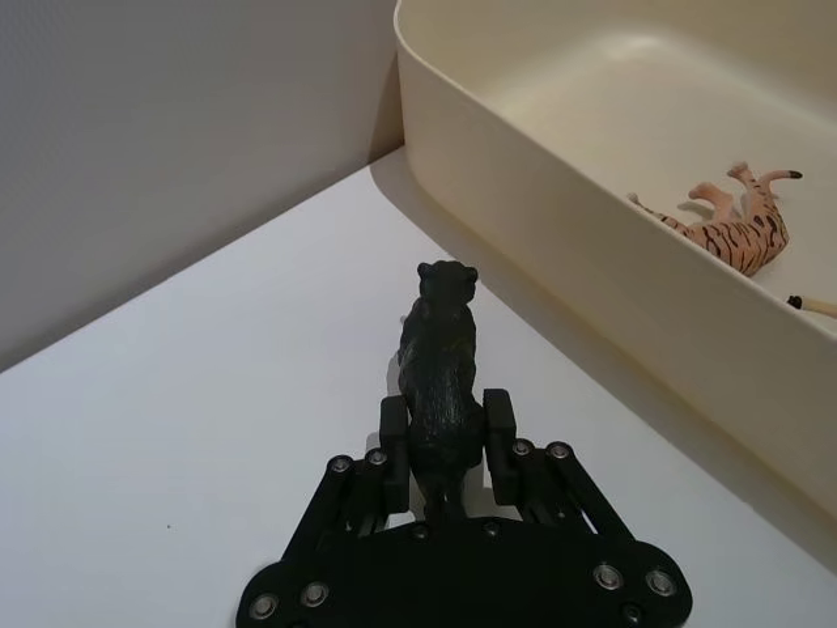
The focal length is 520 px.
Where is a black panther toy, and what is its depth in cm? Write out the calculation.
Location: (441, 360)
Edges: (401, 392), (473, 390)
Apparent span = √((473 − 401)² + (392 − 390)²) = 72 px
Physical span ≈ 2.3 cm
Depth = focal length × physical span / apparent span = 520 × 2.3 / 72 = 16.6 cm
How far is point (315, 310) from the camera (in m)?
0.22
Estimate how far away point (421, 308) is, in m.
0.17
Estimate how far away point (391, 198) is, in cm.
26.9
